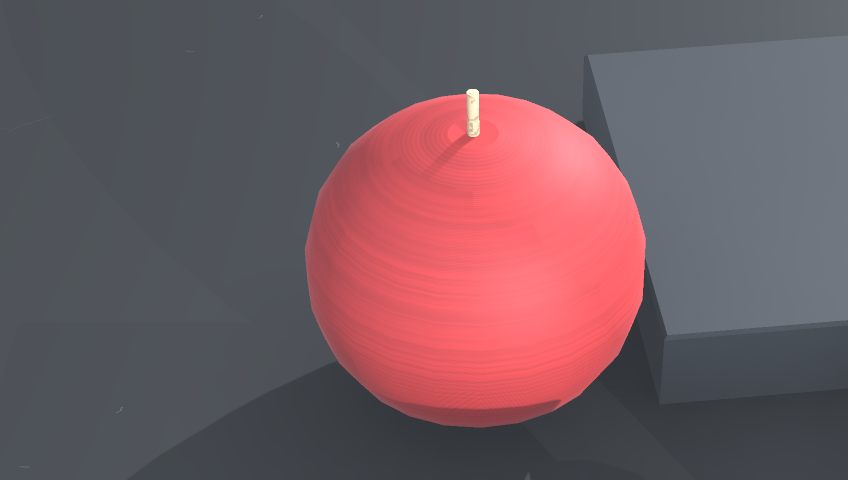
**Question:** Depth of the point at [676, 130] from the viewer?
**Answer:** The z-distance from the camera to the point at [676, 130] is 0.469m.

**Question:** Give the depth of the point at [636, 39] relative to the camera.
**Answer:** The depth at the point at [636, 39] is 0.539m.

**Question:** Depth order question: does the point at [462, 115] come after the point at [827, 63] going away from the camera?
**Answer:** no

**Question:** Estimate the distance between the camera and the point at [618, 235].
**Answer:** In this image, the depth of the point at [618, 235] is roughly 0.391m.

**Question:** The point at [676, 130] and the point at [506, 349]: distance?
**Answer:** The straight-line distance between the point at [676, 130] and the point at [506, 349] is 0.111m.

**Question:** What depth would a depth sensor at the camera report for the point at [506, 349]?
**Answer:** The camera is separated from the point at [506, 349] by 0.381m.

**Question:** What's the distance from my viewpoint to the point at [539, 281]?
**Answer:** The z-distance from the camera to the point at [539, 281] is 0.379m.

**Question:** How much is the distance from the point at [539, 281] to the point at [636, 39]?
**Answer:** The vector from the point at [539, 281] to the point at [636, 39] has a length of 0.177m.

